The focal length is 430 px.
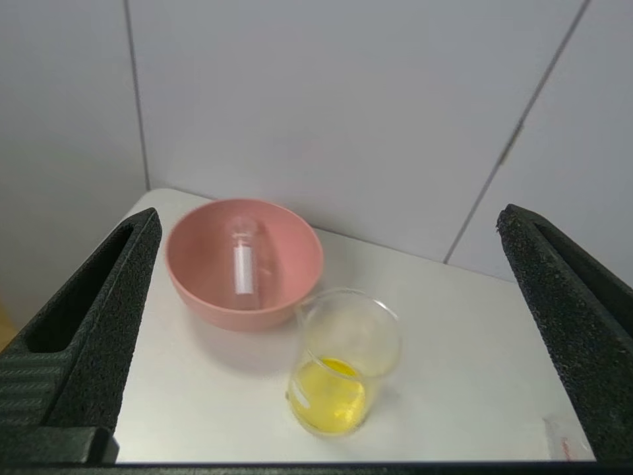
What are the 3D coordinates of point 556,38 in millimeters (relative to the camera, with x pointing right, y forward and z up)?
(198, 357, 165)

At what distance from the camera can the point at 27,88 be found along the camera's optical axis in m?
0.502

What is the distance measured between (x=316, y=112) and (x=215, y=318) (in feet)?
0.762

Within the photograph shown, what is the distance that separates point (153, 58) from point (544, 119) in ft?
1.297

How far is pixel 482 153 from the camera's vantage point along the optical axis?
0.437 m

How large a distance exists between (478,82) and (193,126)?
0.307 m

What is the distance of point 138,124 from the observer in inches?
19.85

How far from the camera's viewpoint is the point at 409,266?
547mm

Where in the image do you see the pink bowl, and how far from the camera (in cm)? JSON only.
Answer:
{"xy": [209, 317], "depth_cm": 39.1}

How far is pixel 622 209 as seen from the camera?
444 millimetres

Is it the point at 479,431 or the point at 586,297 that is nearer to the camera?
the point at 586,297

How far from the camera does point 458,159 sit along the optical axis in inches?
17.53

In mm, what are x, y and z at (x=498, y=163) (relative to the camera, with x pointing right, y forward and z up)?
(184, 440, 76)

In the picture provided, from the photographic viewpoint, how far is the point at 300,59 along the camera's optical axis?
411mm

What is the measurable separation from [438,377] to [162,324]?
0.292 metres

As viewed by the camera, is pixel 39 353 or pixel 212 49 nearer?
pixel 39 353

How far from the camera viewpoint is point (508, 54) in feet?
1.219

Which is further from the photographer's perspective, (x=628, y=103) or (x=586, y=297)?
(x=628, y=103)
